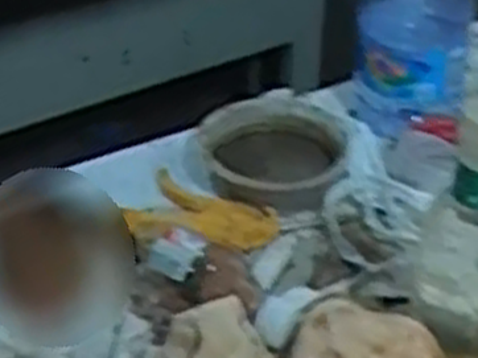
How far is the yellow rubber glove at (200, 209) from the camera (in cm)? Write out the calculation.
Opposite edges: (122, 208), (280, 227)
Real size ~ 12.7 cm
Apparent size = sqrt((280 - 122)**2 + (227 - 208)**2) = 159 px
Focal length ~ 1060 px
Distance = focal length * real size / apparent size = 1060 * 12.7 / 159 = 84.7 cm
